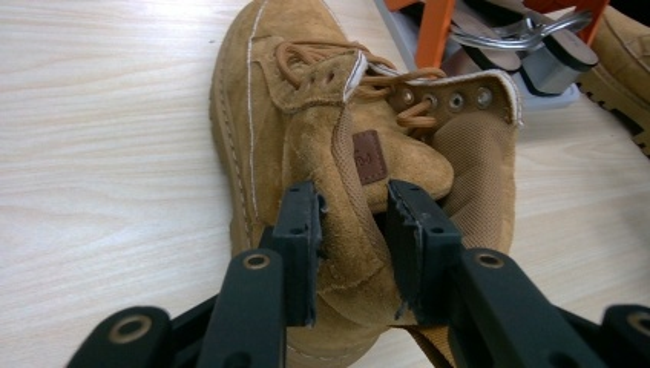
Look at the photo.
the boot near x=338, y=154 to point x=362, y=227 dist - 3 centimetres
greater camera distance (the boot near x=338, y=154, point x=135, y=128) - point x=135, y=128
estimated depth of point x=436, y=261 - 8 centimetres
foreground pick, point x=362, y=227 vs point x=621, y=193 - point x=362, y=227
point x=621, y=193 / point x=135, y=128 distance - 51 centimetres
